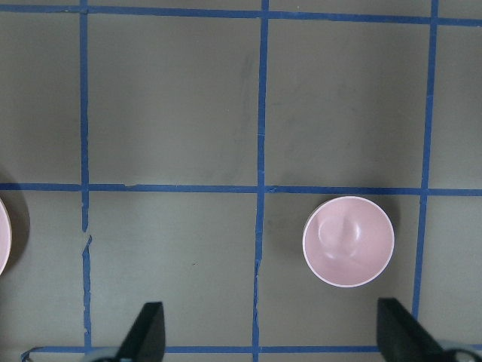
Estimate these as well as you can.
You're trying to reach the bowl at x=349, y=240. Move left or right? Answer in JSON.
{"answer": "right"}

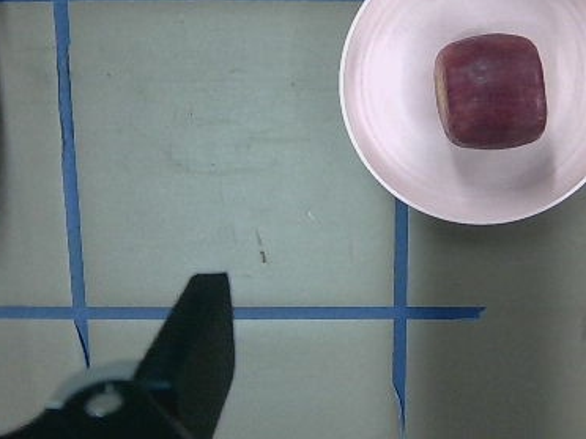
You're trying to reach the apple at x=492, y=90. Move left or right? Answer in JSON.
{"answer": "right"}

